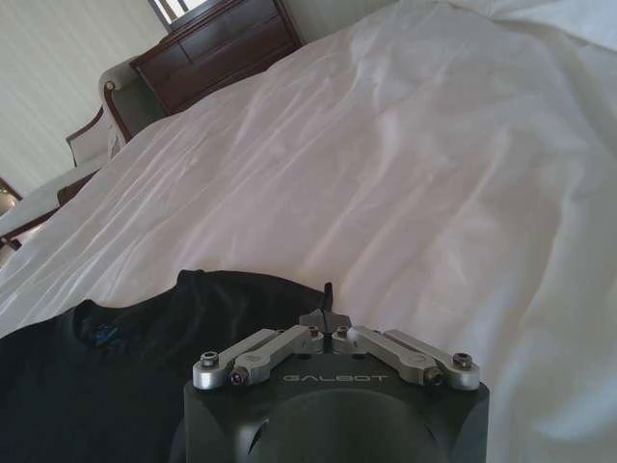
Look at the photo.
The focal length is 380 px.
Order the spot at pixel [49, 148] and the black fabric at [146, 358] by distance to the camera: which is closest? Out of the spot at pixel [49, 148] and the black fabric at [146, 358], closest to the camera is the black fabric at [146, 358].
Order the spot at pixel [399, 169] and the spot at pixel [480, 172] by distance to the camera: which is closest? Out of the spot at pixel [399, 169] and the spot at pixel [480, 172], closest to the camera is the spot at pixel [480, 172].
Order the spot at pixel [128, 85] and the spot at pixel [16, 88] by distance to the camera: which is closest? Out of the spot at pixel [128, 85] and the spot at pixel [16, 88], closest to the camera is the spot at pixel [128, 85].
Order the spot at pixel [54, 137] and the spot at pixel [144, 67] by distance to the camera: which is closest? Out of the spot at pixel [54, 137] and the spot at pixel [144, 67], closest to the camera is the spot at pixel [144, 67].
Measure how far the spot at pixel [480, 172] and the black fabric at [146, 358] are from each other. The black fabric at [146, 358] lies at a distance from the spot at pixel [480, 172] of about 0.35 m.
